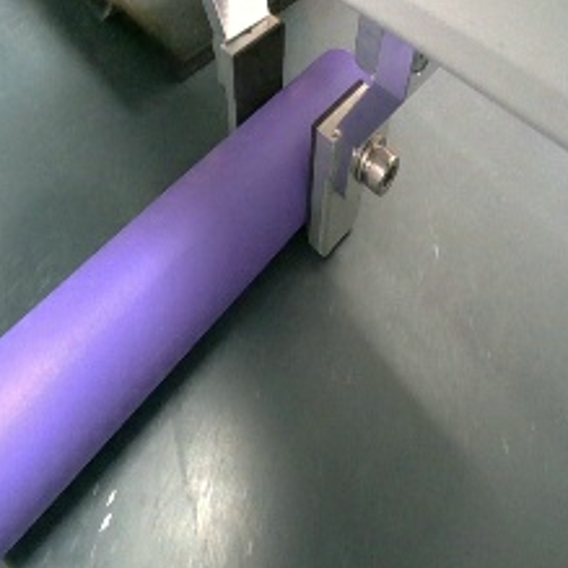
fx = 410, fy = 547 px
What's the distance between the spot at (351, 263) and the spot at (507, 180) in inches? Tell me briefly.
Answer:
Somewhere around 2.9 in.
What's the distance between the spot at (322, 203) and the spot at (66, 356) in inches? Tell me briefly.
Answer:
Somewhere around 3.4 in.
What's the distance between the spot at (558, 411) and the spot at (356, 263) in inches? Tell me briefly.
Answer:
Somewhere around 2.8 in.
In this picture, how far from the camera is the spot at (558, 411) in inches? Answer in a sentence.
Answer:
It's 5.0 in away.
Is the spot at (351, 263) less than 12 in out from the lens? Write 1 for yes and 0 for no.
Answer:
1
